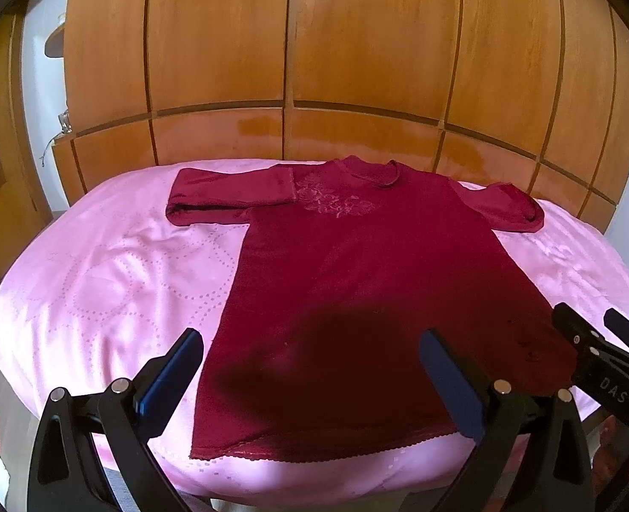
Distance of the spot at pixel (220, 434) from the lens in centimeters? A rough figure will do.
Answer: 15
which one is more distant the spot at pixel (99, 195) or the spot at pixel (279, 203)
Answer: spot at pixel (99, 195)
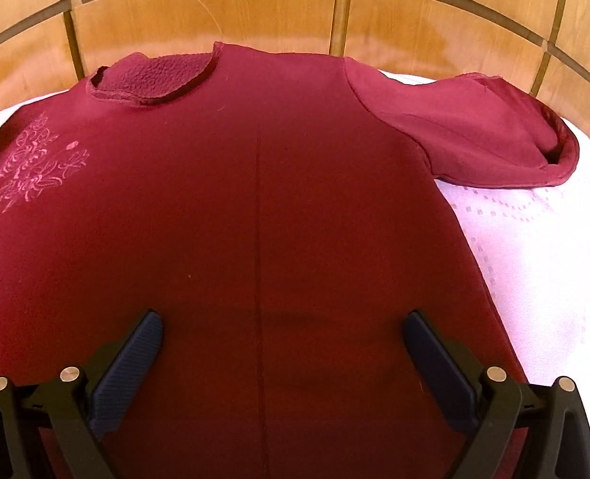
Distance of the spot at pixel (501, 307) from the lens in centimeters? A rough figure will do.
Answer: 11
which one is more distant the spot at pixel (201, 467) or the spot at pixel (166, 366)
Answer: spot at pixel (166, 366)
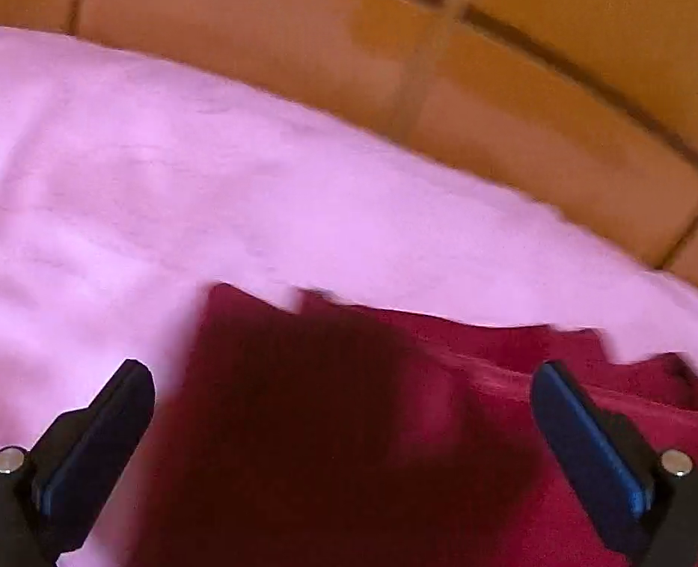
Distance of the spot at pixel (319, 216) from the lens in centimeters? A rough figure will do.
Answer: 28
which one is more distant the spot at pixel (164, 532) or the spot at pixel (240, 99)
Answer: spot at pixel (240, 99)
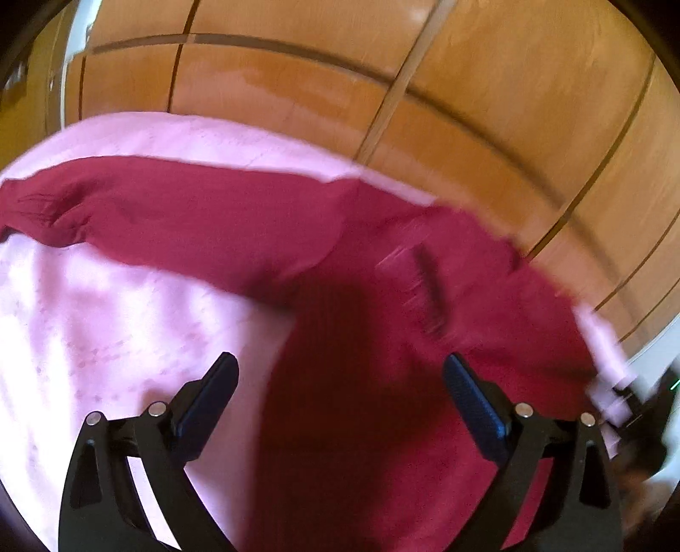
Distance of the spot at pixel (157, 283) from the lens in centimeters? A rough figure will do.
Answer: 13
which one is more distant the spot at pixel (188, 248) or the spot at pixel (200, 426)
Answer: spot at pixel (188, 248)
